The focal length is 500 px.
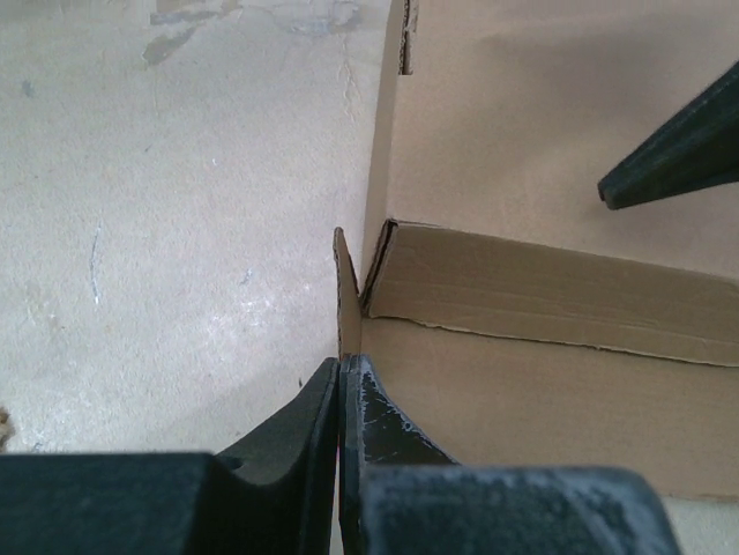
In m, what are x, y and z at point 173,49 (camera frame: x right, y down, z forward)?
(-0.098, -0.114, 0.248)

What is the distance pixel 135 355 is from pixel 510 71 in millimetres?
169

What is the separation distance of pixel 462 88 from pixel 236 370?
128 millimetres

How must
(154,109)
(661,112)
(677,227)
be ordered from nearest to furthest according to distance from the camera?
(677,227)
(661,112)
(154,109)

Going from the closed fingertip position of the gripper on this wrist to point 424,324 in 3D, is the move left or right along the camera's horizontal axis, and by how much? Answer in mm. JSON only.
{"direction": "right", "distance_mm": 27}

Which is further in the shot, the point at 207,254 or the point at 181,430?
the point at 207,254

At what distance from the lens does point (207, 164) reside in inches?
8.67

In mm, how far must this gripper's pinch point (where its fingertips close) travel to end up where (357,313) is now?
34

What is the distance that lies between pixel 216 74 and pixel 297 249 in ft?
0.35

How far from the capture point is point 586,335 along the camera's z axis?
191mm

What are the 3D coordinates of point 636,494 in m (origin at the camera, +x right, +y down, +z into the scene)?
(0.018, 0.015, 0.034)

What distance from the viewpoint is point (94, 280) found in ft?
0.62

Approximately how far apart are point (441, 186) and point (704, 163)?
0.217 feet

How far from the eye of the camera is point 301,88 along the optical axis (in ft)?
0.82

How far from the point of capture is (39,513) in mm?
33

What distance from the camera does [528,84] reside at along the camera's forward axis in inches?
6.94

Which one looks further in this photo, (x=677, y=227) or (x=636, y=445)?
(x=636, y=445)

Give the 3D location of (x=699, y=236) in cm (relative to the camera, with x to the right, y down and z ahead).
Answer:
(10.6, -1.3, 15.9)

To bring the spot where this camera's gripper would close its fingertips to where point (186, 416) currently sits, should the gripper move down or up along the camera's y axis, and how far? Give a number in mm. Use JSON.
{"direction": "down", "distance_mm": 23}

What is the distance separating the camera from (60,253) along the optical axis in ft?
0.63

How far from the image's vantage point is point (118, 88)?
232 mm

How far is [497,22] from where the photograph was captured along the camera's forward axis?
0.622ft

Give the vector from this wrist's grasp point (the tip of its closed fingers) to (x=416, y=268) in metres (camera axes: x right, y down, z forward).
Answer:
(0.021, -0.028, 0.011)

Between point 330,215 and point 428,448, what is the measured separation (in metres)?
0.15

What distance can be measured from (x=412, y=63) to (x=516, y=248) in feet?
0.25

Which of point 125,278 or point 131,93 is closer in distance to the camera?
point 125,278

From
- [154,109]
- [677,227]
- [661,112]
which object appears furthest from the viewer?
[154,109]
